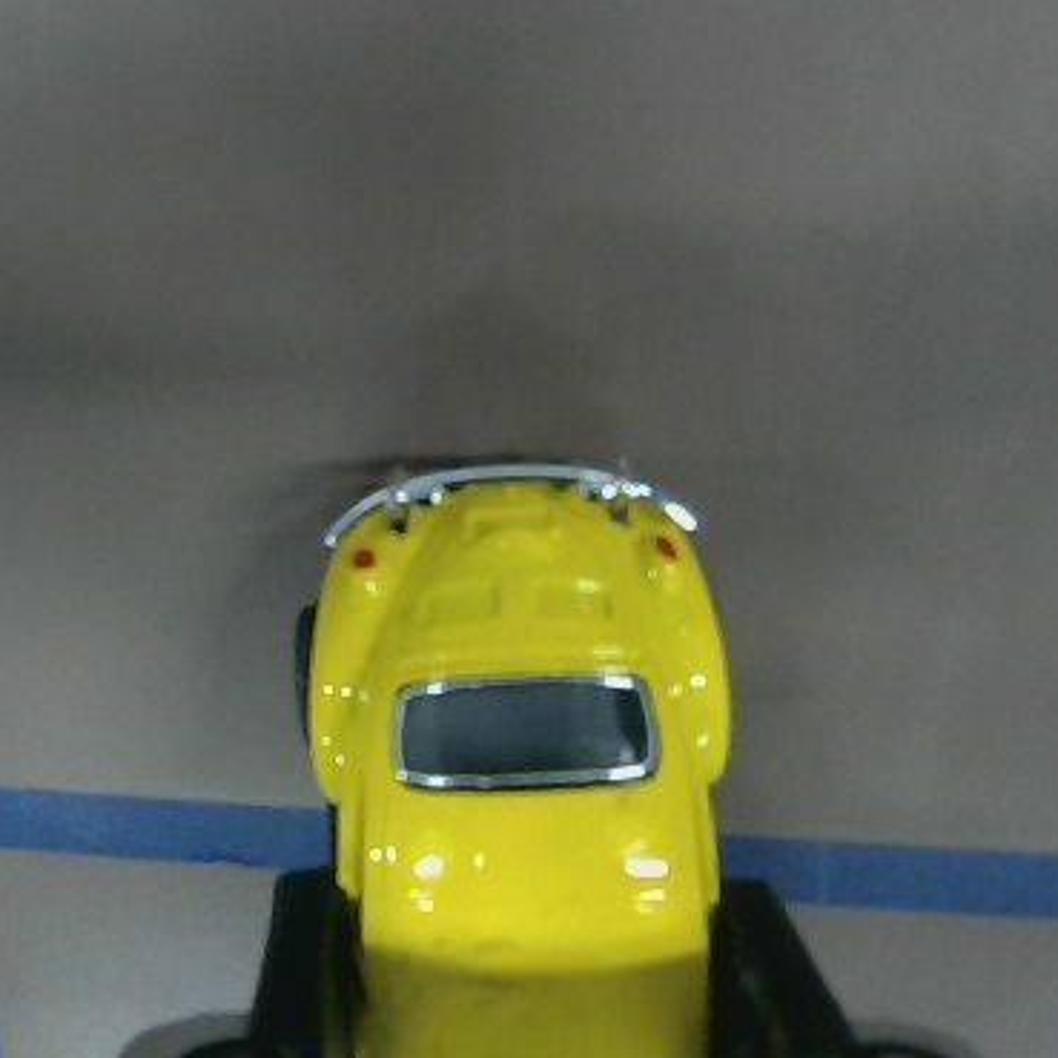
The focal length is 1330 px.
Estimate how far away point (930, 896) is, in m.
0.179
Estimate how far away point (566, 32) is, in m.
0.148
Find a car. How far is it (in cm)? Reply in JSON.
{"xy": [514, 669], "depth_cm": 13.6}
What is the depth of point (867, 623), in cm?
16.7
